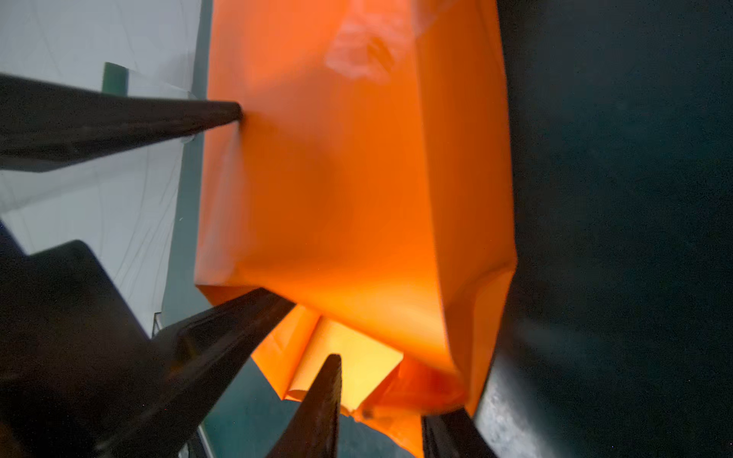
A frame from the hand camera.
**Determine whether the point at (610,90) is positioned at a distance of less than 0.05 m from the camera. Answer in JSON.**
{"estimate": false}

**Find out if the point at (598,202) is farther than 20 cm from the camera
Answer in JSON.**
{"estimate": false}

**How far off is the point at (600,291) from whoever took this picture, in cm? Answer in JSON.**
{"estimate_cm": 8.6}

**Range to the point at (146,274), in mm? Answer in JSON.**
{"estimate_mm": 494}

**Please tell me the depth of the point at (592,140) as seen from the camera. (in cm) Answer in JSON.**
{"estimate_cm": 9.0}

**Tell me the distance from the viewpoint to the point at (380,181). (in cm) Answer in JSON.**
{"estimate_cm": 5.3}

